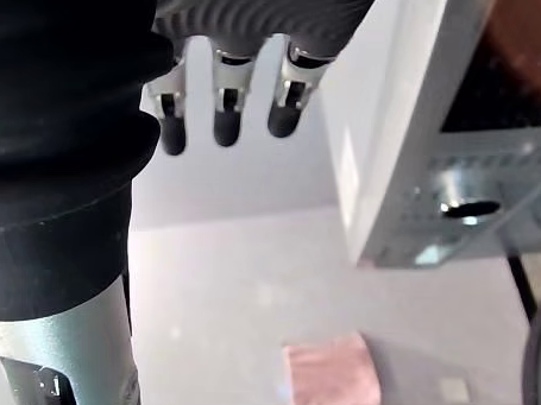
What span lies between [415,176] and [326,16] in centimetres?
24.1

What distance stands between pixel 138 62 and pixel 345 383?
1.494 m

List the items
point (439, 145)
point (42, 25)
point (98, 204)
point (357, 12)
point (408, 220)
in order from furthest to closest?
point (408, 220)
point (439, 145)
point (357, 12)
point (98, 204)
point (42, 25)

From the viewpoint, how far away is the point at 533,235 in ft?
1.654

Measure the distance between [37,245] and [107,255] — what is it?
0.52 inches

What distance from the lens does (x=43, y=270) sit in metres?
0.059

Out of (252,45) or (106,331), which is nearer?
(106,331)

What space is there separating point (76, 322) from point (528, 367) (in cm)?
56.8

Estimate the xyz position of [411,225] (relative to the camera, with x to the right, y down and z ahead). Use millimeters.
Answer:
(144, 23, 399)

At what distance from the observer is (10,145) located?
0.147 feet

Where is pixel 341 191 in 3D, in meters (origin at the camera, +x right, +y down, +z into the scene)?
(0.111, -0.017, 0.596)

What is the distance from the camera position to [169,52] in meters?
0.058

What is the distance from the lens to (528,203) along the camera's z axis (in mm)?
381

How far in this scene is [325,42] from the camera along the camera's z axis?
0.094m

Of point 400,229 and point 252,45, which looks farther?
point 400,229

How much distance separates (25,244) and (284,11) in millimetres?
69

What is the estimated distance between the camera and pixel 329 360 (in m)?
1.394

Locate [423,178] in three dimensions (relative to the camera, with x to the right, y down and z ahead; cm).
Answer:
(11.9, -1.9, 30.3)

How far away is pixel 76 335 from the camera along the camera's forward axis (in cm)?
6.9

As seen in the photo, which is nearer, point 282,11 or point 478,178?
point 282,11

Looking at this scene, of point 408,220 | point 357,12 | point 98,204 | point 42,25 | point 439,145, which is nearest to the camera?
point 42,25

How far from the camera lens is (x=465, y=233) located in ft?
1.436

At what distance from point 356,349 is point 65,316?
4.876 ft
